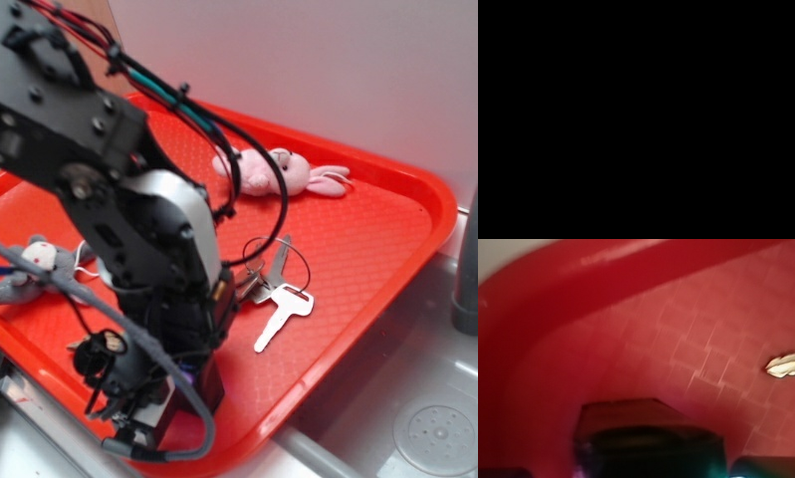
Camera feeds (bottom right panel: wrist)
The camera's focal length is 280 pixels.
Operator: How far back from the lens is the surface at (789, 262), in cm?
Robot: approx. 8.8 cm
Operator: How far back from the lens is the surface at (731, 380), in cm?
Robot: approx. 8.6 cm
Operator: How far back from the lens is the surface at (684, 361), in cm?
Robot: approx. 8.5 cm
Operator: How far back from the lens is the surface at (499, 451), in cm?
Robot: approx. 7.9 cm
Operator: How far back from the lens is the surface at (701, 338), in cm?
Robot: approx. 8.5 cm
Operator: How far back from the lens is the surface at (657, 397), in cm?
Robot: approx. 8.4 cm
